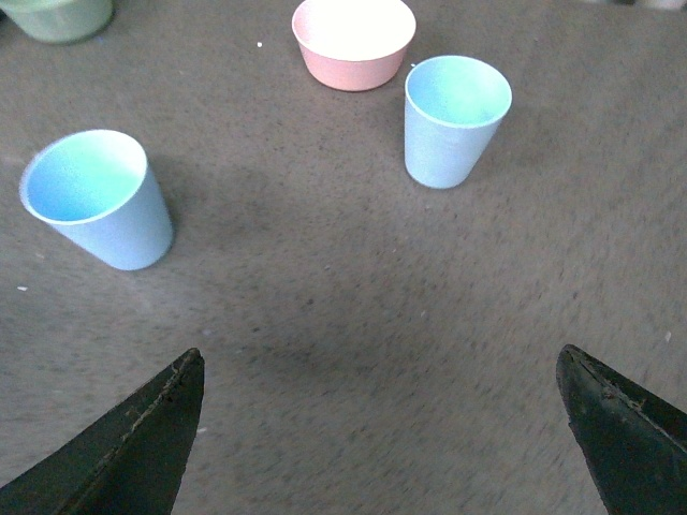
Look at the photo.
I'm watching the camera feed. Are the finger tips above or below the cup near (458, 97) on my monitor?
The finger tips appear below the cup near (458, 97) in the picture.
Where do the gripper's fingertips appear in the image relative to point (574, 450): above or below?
In the image, the gripper's fingertips are above point (574, 450).
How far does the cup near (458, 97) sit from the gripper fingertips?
It's 0.304 m.
